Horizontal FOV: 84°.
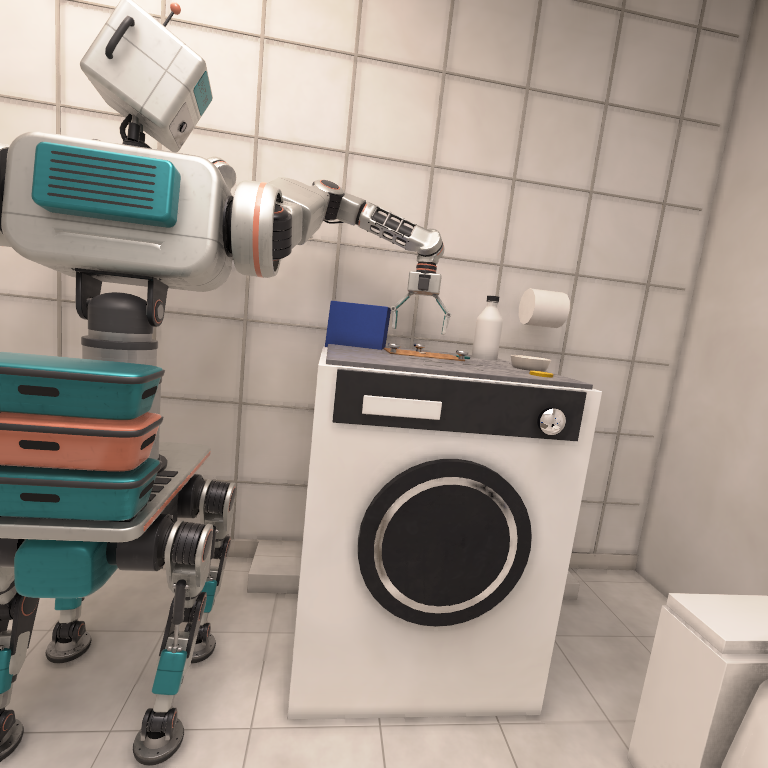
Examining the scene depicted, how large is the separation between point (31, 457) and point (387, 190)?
1.26m

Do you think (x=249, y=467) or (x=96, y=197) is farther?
(x=249, y=467)

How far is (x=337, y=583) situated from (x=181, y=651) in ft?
1.19

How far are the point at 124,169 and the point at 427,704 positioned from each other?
135.8 cm

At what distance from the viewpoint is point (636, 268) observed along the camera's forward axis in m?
1.64

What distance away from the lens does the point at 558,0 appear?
1.45 metres

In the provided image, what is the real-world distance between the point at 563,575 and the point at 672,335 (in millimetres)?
1184

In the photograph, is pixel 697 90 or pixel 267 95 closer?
pixel 267 95

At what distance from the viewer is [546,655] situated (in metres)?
1.06

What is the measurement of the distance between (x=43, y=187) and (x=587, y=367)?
5.635ft

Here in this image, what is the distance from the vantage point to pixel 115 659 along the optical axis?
1120mm

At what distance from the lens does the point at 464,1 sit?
141.6cm

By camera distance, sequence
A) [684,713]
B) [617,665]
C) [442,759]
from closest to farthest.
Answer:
1. [684,713]
2. [442,759]
3. [617,665]

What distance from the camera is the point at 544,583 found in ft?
3.38

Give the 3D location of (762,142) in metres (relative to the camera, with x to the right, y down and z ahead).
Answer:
(1.295, -0.826, 1.457)

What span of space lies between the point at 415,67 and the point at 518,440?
4.238 ft

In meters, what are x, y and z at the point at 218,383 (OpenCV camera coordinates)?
(-0.592, -0.002, 1.524)

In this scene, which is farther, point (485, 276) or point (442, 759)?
point (485, 276)

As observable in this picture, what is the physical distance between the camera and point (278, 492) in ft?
5.30

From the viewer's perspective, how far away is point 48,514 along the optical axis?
2.353 feet

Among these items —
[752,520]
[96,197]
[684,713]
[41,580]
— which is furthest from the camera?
[752,520]

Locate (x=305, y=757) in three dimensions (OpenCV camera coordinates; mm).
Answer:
(-171, 813, 927)

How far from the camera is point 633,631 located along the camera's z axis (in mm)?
1456
